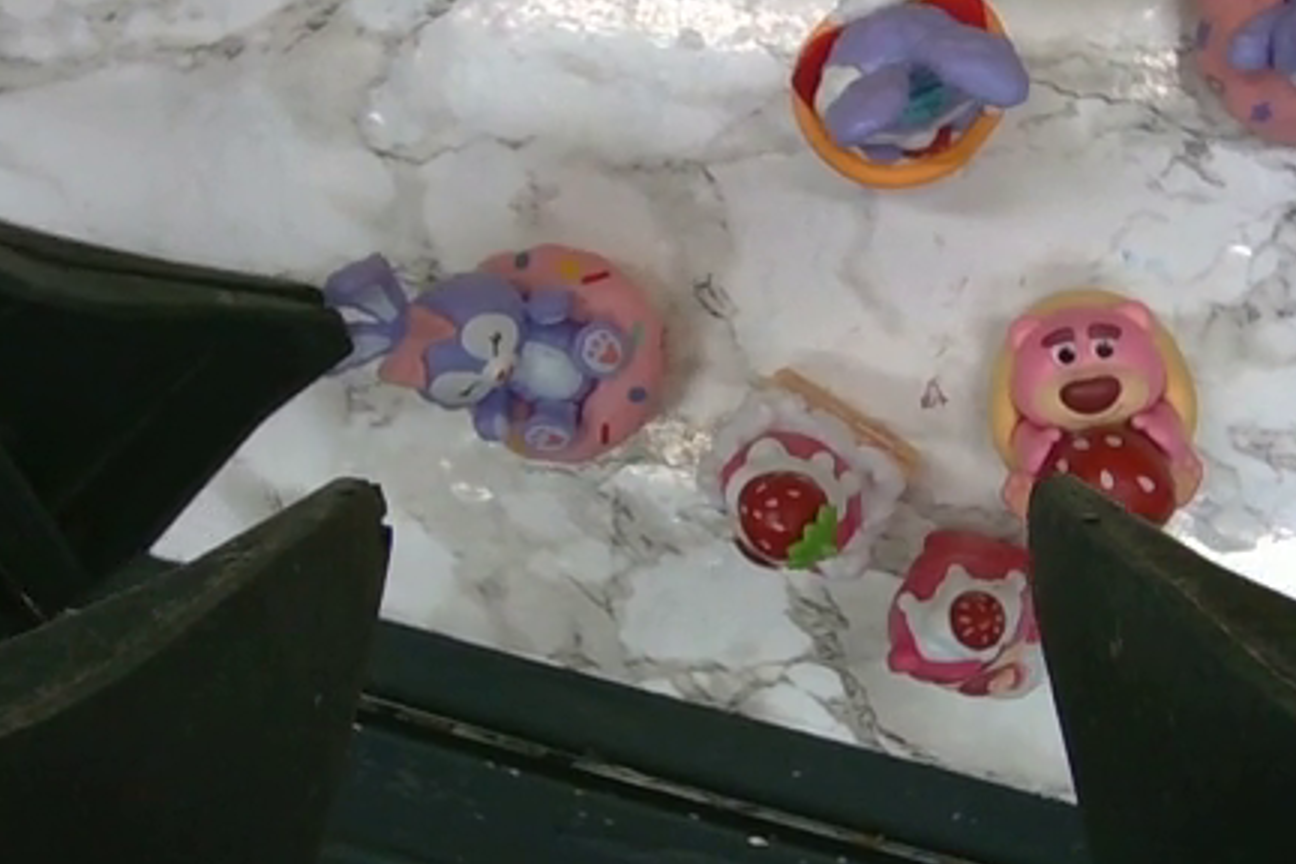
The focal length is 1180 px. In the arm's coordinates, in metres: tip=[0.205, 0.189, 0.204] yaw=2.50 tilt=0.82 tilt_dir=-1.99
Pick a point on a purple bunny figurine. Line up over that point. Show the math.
Purple bunny figurine: at (910, 76)
Where the gripper would land: (884, 364)
Offset right in the image ≈ 0.016 m
Offset up in the image ≈ 0.068 m
Image right, in the arm's axes = (cos(yaw), sin(yaw)) = (cos(2.50), sin(2.50)) = (-0.801, 0.598)
Image up, in the arm's axes = (-sin(yaw), cos(yaw)) = (-0.598, -0.801)
Move = offset right × image right + offset up × image up = 0.016 × (-0.801, 0.598) + 0.068 × (-0.598, -0.801) = (-0.053, -0.045) m
New position = tip + move = (0.205, 0.189) + (-0.053, -0.045) = (0.152, 0.144) m
Distance to move = √((-0.053)² + (-0.045)²) = 0.070 m
Lined up already (within 0.02 m)? 0.070 ≥ 0.02, so no
